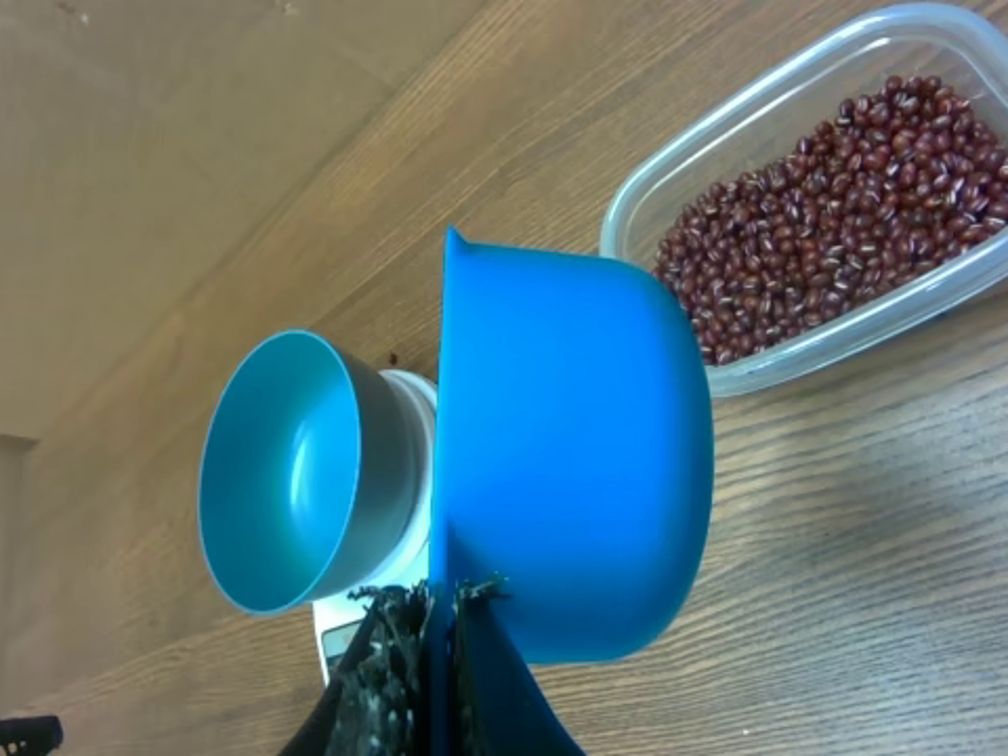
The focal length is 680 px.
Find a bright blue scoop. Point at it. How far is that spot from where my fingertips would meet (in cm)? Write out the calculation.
Where the fingertips would meet: pixel (449, 624), depth ≈ 9.5 cm
Bright blue scoop: pixel (574, 410), depth ≈ 10.3 cm
Ahead = object depth - fingertip depth = 10.3 - 9.5 = 0.8 cm
Right of the fingertips ≈ 1.9 cm
Down from the fingertips ≈ -2.9 cm
Distance = √(ahead² + right² + down²) = √(0.8² + 1.9² + (-2.9)²) = 3.6 cm
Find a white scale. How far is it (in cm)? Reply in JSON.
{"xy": [406, 559], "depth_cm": 40.5}
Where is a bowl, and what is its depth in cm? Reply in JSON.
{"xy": [925, 38], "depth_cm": 24.8}
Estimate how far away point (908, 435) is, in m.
0.28
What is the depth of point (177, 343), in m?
0.76
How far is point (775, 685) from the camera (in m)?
0.29
